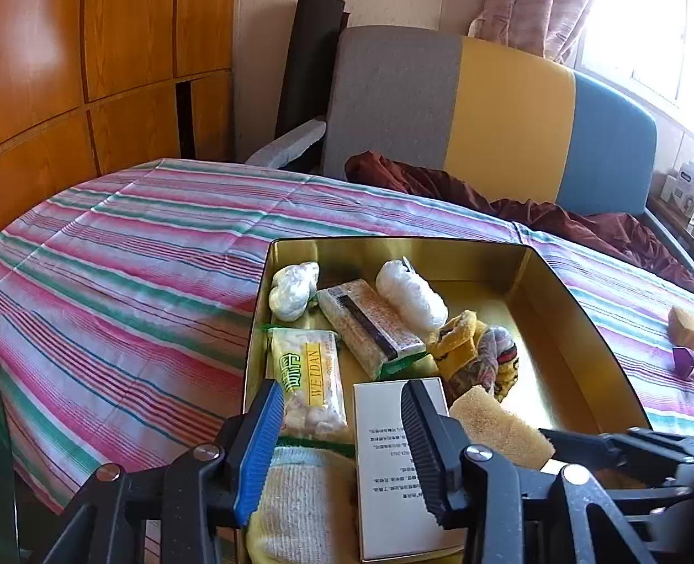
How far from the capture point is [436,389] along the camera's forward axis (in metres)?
0.18

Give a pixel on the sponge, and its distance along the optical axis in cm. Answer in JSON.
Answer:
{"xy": [501, 428], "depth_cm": 15.2}

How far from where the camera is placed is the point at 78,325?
0.26 m

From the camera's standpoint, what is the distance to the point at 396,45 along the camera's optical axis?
83.5cm

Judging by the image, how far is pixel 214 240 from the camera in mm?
381

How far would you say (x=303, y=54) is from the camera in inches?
36.81

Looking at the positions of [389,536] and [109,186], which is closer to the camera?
[389,536]

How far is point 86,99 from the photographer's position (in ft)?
1.81

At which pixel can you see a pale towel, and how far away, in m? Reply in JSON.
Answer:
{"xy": [300, 519], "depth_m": 0.126}

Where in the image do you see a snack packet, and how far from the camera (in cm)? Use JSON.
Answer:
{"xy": [311, 381], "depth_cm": 21.0}

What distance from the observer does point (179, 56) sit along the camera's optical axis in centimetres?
81.9

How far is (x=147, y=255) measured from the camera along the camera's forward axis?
356 millimetres

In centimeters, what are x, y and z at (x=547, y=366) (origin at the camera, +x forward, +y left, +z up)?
(26.4, -18.4, -7.5)

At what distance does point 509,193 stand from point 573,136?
296mm

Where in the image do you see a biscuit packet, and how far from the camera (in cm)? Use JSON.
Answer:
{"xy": [371, 326], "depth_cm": 26.4}

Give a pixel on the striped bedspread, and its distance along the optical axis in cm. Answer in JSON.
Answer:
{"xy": [128, 265], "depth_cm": 33.7}

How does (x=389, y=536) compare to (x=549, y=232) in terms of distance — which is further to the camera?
(x=549, y=232)

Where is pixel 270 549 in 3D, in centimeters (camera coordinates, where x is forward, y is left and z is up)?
(11.2, 3.3, -11.7)

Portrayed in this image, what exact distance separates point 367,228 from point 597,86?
0.99 m

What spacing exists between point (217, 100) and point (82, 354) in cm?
118.1

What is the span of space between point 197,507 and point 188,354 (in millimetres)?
224

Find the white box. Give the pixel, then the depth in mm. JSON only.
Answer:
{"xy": [393, 464], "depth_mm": 141}

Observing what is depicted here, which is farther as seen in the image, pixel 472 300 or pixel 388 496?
pixel 472 300
